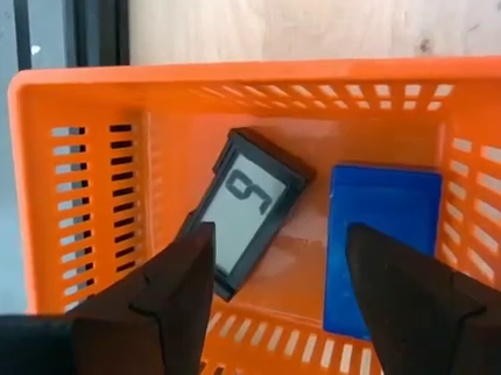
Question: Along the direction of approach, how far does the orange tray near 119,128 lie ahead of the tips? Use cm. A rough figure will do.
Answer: 6cm

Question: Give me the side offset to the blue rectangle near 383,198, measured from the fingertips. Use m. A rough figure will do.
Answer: right: 0.04m

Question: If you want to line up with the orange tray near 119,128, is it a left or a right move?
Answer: left

